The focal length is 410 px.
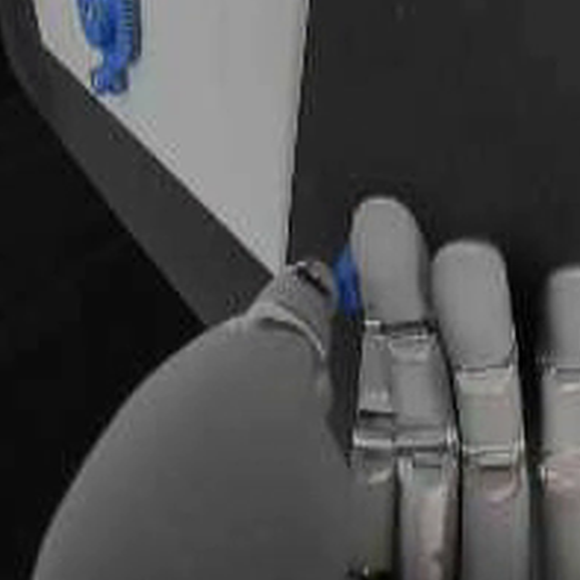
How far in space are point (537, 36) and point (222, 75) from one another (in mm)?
131

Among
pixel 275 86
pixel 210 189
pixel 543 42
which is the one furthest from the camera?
pixel 210 189

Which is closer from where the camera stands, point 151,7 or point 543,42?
point 543,42

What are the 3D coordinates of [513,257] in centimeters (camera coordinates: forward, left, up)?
(11.2, -7.0, 1.0)

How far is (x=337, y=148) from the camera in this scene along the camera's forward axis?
0.15 metres

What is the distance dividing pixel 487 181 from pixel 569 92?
0.110 feet

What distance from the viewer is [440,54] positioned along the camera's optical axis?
10.4 centimetres

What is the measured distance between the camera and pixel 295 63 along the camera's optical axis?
14.1 cm

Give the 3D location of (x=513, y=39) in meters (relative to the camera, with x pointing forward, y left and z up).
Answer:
(0.087, -0.056, 0.054)

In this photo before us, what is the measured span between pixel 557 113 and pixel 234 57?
127mm

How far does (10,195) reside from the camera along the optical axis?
894 millimetres

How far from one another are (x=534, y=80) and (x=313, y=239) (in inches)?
4.35

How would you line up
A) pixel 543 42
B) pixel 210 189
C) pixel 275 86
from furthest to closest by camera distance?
pixel 210 189 → pixel 275 86 → pixel 543 42

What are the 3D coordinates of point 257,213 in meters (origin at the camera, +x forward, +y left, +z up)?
(0.200, 0.016, 0.031)

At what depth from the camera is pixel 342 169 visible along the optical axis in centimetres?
15.1

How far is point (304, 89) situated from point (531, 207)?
89 millimetres

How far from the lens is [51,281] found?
76.7 centimetres

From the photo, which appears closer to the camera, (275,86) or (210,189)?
(275,86)

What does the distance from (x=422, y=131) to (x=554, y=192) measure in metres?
0.04

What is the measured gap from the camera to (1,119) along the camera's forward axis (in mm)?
1078

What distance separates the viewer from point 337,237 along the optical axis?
169mm

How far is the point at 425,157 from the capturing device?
4.84 inches
